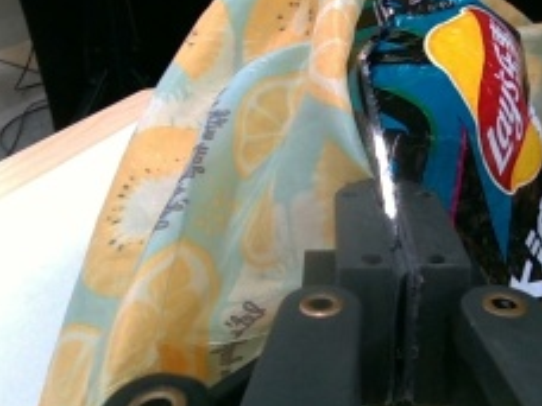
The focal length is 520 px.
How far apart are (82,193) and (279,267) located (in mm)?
308

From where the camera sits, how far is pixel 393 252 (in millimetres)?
83

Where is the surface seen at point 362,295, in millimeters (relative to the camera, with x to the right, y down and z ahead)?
(14, 14, 78)

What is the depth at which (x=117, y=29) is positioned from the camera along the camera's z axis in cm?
135.5

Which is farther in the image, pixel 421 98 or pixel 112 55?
pixel 112 55

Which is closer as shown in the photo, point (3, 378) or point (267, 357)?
point (267, 357)

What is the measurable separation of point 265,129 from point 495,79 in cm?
6.6

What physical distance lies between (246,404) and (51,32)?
1386 mm

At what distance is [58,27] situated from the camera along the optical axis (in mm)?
1279

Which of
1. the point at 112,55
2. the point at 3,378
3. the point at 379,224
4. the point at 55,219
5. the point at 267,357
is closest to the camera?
the point at 267,357

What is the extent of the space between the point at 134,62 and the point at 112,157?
1.080 meters

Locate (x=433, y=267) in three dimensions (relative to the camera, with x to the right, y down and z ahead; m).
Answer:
(0.025, 0.010, 0.076)

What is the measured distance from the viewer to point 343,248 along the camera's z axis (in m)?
0.084

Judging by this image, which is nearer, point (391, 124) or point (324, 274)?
point (324, 274)

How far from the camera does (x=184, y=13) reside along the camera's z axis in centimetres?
132.4

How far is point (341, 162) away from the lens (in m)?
0.127

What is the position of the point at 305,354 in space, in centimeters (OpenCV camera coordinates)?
(0.4, 1.8, 6.2)

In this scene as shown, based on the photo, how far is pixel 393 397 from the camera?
0.081 metres

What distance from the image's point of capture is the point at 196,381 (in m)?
0.064

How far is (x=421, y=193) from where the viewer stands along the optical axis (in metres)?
0.105

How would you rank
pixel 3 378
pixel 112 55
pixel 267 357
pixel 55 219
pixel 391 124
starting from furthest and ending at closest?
pixel 112 55 > pixel 55 219 > pixel 3 378 > pixel 391 124 > pixel 267 357

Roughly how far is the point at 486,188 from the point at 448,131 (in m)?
0.018
